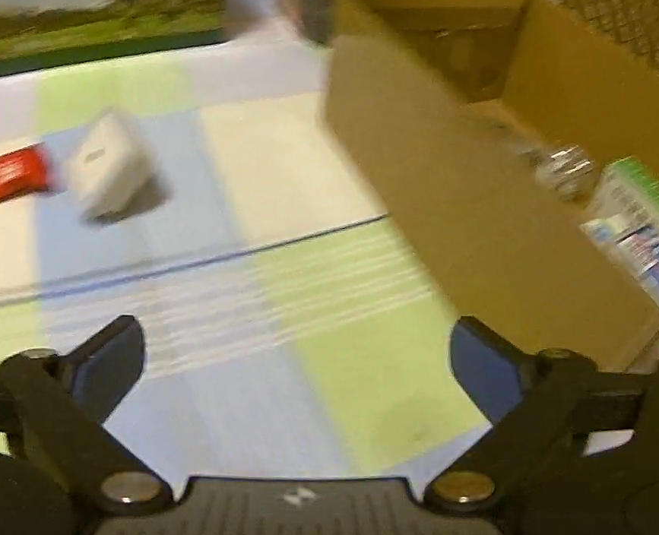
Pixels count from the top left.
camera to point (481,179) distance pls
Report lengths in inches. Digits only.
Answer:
11.9
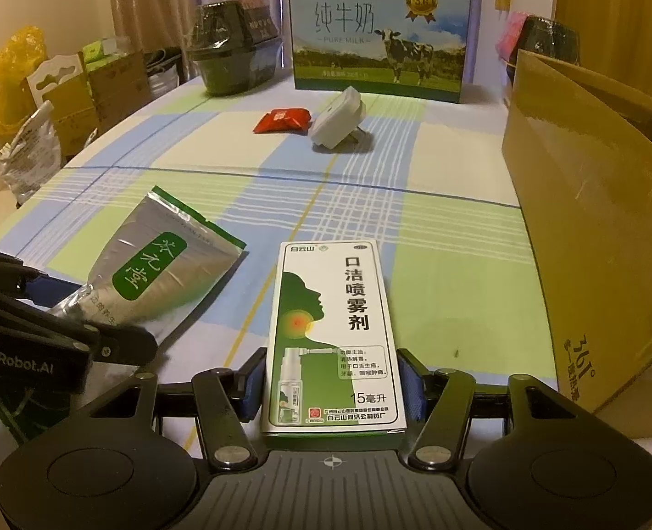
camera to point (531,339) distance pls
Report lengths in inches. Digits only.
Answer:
6.9
